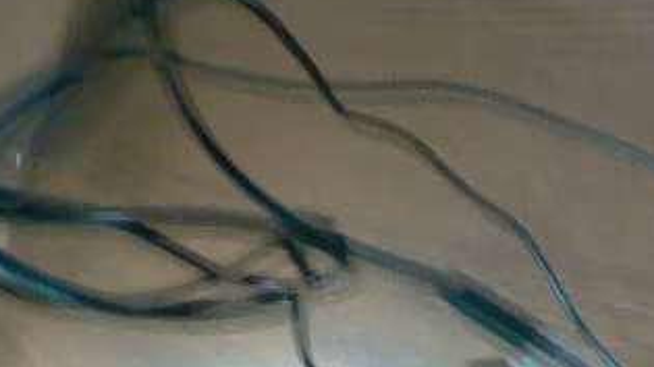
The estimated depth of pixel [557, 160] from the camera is 38.7 centimetres.
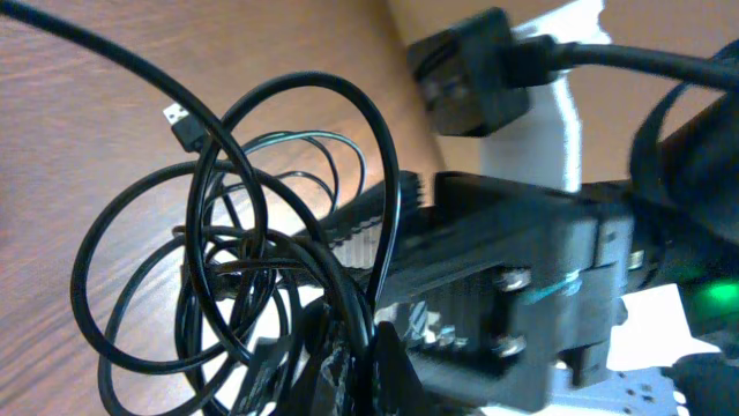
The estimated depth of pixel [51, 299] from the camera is 25.6 centimetres.
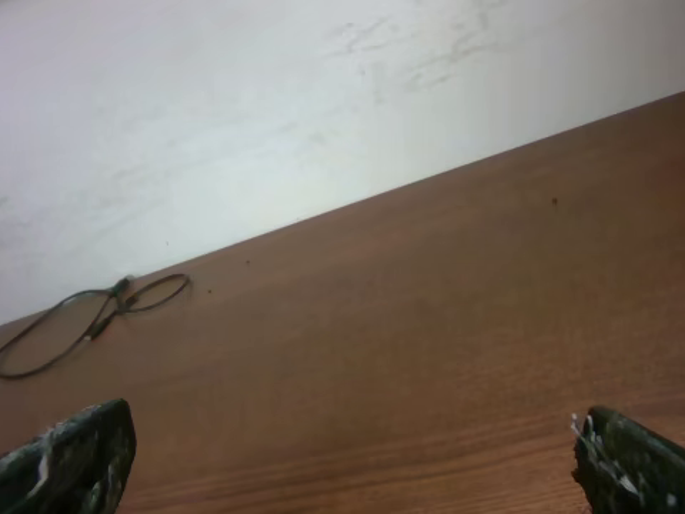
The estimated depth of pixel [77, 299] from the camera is 72.7 centimetres.
